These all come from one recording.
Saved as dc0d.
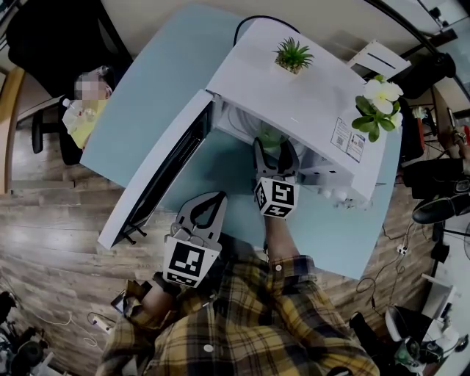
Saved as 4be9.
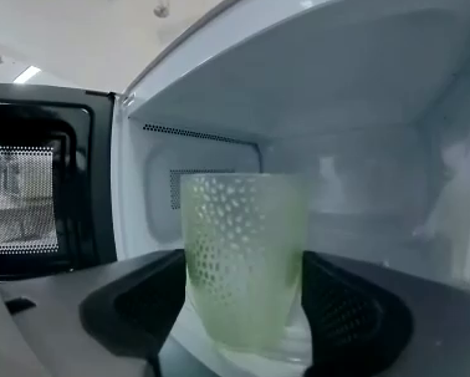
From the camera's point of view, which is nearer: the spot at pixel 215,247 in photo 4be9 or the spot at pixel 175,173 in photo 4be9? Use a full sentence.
When the spot at pixel 215,247 in photo 4be9 and the spot at pixel 175,173 in photo 4be9 are compared by distance to the camera, the closer is the spot at pixel 215,247 in photo 4be9.

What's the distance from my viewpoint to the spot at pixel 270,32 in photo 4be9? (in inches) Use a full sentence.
The z-distance from the camera to the spot at pixel 270,32 in photo 4be9 is 2.6 inches.

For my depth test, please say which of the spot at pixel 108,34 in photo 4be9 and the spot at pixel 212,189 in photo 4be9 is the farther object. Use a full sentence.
In terms of distance to the camera, between the spot at pixel 108,34 in photo 4be9 and the spot at pixel 212,189 in photo 4be9 the larger belongs to the spot at pixel 108,34 in photo 4be9.

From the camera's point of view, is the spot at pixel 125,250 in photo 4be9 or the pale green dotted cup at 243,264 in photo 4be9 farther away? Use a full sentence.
Comparing the spot at pixel 125,250 in photo 4be9 and the pale green dotted cup at 243,264 in photo 4be9, the more distant object is the spot at pixel 125,250 in photo 4be9.

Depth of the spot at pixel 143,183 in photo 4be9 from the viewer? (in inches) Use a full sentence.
The spot at pixel 143,183 in photo 4be9 sits 8.0 inches from the camera.

